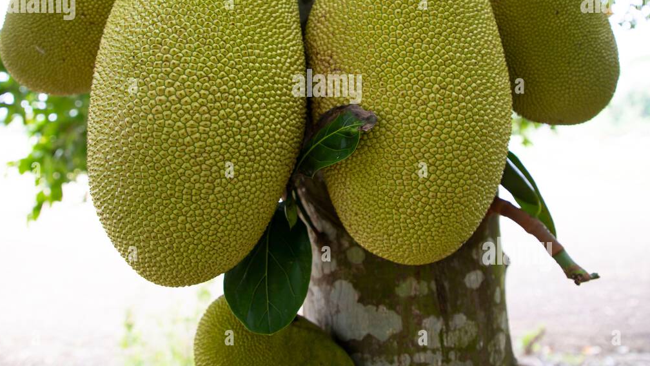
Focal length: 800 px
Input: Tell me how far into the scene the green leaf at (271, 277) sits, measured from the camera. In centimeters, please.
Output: 89.4 centimetres.
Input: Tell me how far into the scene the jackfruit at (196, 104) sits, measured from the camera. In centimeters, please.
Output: 77.2 centimetres.
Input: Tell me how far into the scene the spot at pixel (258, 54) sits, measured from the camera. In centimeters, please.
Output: 81.1 centimetres.
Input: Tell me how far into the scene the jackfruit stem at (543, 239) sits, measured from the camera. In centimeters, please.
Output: 93.8 centimetres.
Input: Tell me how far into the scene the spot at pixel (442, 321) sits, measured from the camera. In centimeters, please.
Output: 97.5 centimetres.
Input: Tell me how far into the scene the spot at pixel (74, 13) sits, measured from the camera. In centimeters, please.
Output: 99.1 centimetres.
